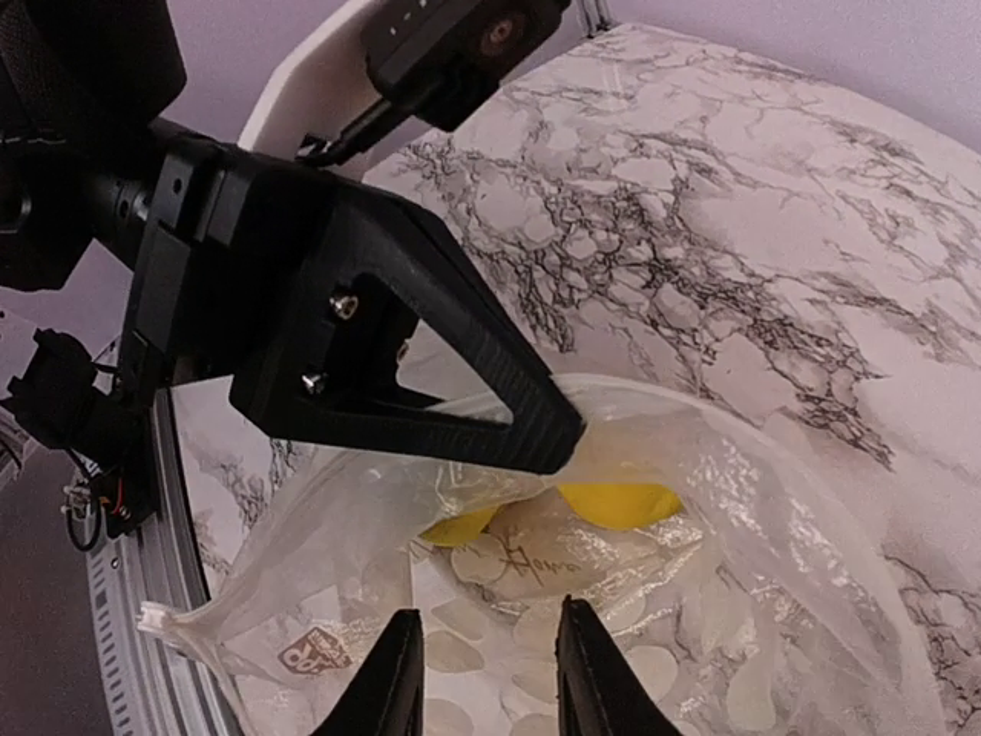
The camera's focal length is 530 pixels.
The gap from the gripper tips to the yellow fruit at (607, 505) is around 0.149 m.
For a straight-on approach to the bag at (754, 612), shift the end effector 0.130 m right and 0.109 m down.
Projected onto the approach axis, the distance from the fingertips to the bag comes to 0.073 m.
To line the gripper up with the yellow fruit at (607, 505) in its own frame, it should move 0.059 m right and 0.071 m down.
